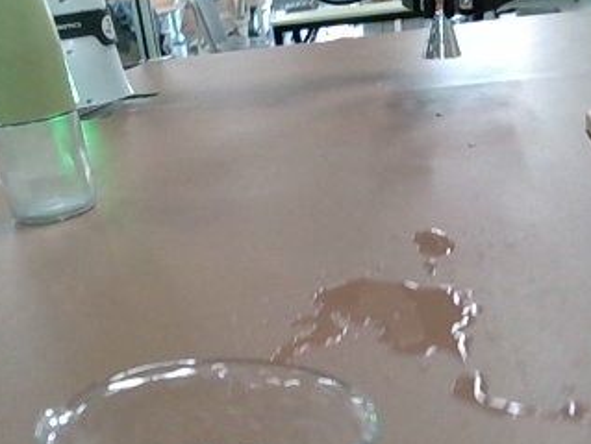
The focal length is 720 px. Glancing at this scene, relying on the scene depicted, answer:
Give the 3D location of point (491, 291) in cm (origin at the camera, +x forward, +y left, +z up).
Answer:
(37.0, -10.1, -3.6)

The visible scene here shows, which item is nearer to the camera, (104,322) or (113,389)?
(113,389)

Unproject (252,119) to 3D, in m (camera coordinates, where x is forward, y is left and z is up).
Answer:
(0.884, 0.053, 0.127)

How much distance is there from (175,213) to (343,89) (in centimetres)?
50.7

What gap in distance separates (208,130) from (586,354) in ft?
2.028

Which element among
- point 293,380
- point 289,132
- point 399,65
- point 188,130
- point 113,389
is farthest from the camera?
point 399,65

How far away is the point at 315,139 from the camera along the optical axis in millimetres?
744

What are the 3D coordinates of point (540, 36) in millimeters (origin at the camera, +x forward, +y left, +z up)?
(1273, -434, 331)

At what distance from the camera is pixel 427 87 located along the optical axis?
3.084 feet

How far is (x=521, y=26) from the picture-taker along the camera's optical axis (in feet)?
4.799

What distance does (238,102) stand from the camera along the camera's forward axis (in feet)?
3.336

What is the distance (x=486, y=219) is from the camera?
469mm

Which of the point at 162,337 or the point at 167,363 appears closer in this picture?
the point at 167,363

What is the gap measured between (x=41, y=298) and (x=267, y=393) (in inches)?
11.49

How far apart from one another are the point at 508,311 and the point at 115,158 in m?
0.534

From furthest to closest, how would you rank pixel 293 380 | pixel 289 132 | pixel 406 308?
pixel 289 132 → pixel 406 308 → pixel 293 380

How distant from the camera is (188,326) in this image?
0.376 m

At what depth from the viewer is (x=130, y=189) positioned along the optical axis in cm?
64.4

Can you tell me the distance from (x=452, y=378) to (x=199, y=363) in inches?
4.64

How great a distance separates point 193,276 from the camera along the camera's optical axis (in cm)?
43.8

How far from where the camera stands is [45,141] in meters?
0.567

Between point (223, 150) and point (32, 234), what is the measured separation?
23.9cm

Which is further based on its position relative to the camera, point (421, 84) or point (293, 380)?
point (421, 84)
